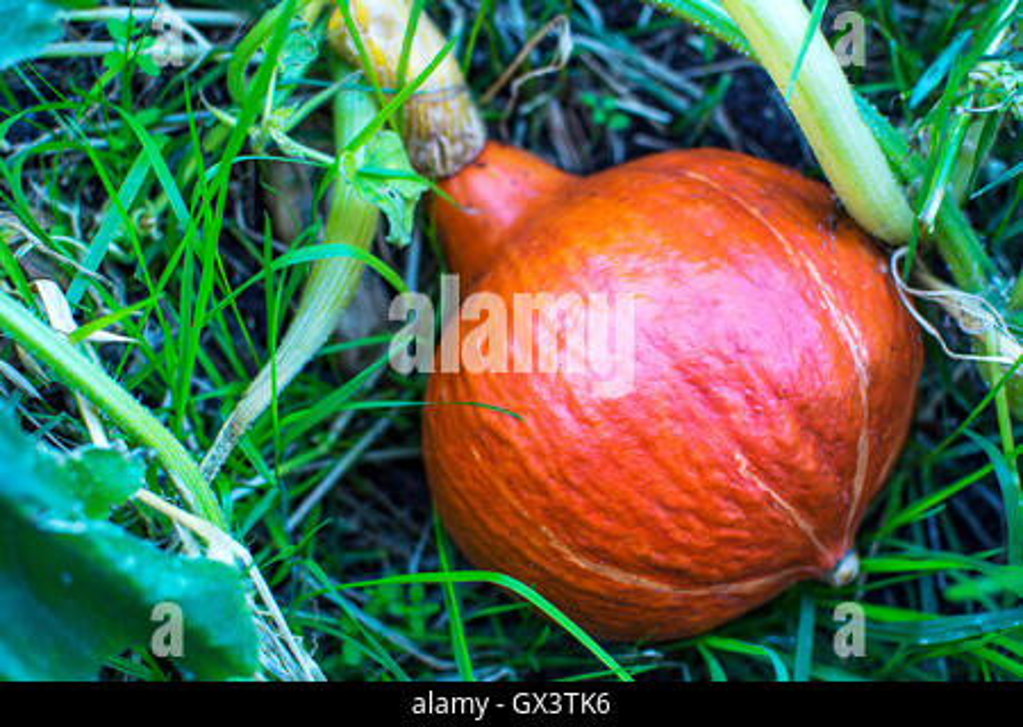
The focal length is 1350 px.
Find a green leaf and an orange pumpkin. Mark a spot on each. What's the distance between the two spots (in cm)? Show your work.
Green leaf: pixel (387, 182), depth ≈ 45.5 cm
Orange pumpkin: pixel (701, 391), depth ≈ 43.5 cm
Difference across the image ≈ 12.4 cm
Depth difference = 45.5 − 43.5 = 2.0 cm
Straight-line distance = √(difference across the image² + depth difference²) = √(12.4² + 2.0²) = 12.6 cm
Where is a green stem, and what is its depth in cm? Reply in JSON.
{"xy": [317, 291], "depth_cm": 47.5}
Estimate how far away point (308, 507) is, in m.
0.524
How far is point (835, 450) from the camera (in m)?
0.446
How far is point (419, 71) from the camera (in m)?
0.483
